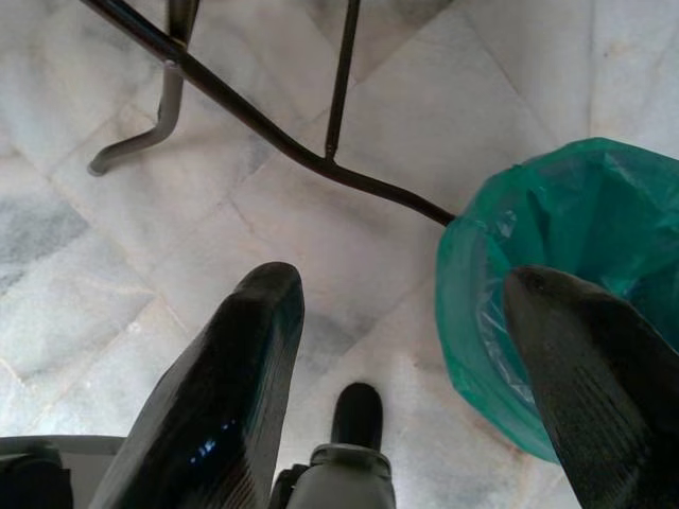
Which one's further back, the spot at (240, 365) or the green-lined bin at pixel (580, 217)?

green-lined bin at pixel (580, 217)

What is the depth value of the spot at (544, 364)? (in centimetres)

8.3

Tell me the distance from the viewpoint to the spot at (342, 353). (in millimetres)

645

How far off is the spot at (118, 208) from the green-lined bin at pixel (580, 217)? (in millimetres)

688

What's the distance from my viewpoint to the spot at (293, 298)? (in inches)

3.5

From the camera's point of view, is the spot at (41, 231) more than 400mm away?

Yep

